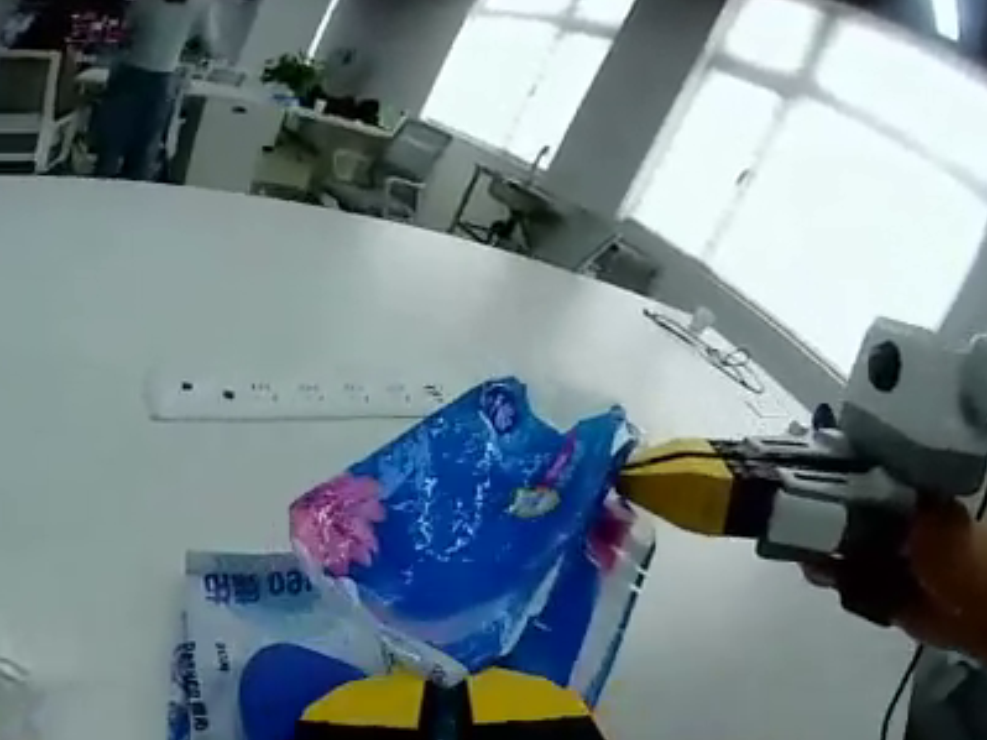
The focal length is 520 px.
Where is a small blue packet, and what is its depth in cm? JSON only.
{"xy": [446, 535], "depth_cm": 14.2}
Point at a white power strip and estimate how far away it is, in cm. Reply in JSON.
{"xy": [176, 399], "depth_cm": 34.1}
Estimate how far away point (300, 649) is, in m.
0.23
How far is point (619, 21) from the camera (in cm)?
244.8
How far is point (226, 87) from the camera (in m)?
2.53
